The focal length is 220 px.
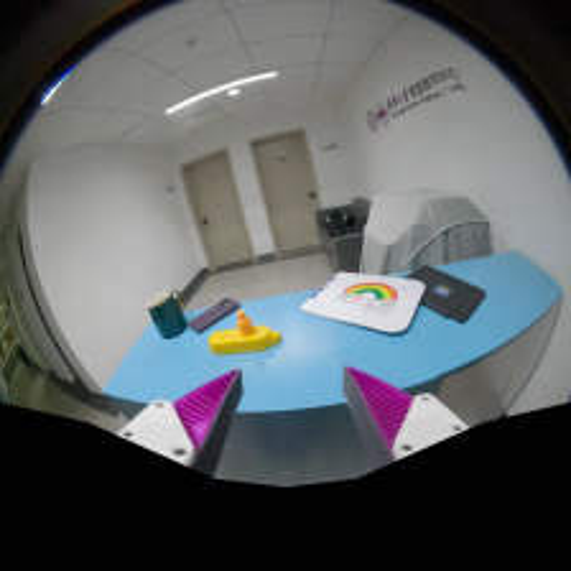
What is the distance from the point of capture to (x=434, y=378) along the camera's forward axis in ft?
0.96

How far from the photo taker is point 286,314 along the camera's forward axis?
0.59 m

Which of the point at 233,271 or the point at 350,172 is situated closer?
the point at 350,172

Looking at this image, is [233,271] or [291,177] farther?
[233,271]

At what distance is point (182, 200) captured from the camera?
3399 millimetres

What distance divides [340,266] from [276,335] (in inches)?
59.10

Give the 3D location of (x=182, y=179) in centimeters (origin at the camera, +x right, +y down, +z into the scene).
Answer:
(-178.7, -181.3, 323.9)

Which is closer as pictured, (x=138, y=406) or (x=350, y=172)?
(x=138, y=406)

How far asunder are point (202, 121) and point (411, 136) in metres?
2.67

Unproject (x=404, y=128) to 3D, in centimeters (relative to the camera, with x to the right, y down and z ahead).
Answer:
(98.8, -130.6, 130.5)

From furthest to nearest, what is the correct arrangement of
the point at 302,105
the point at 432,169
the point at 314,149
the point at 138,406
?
the point at 314,149 > the point at 302,105 > the point at 432,169 > the point at 138,406

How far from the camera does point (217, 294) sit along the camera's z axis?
3.02 m

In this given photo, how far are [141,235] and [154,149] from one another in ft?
5.25

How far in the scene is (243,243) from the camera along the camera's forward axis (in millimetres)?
3841

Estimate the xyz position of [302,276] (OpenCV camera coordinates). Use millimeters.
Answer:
(211, -109, 2918)

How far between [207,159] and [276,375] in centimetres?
387.3

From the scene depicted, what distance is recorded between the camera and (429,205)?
752 mm

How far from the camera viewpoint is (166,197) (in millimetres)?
3027

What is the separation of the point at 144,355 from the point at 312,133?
3.67m

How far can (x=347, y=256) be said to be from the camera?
6.019 feet

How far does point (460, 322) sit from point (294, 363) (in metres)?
0.38

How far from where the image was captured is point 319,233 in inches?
131.67

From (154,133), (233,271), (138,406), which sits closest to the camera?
(138,406)
